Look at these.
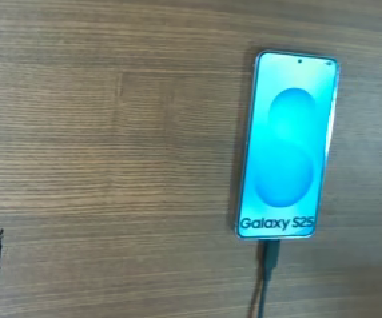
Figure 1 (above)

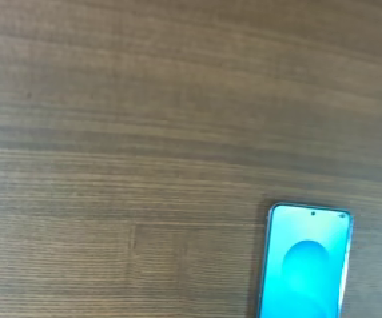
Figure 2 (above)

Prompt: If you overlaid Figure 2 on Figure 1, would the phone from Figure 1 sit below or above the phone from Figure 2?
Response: above

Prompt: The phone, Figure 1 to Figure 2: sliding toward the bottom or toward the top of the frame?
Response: toward the bottom

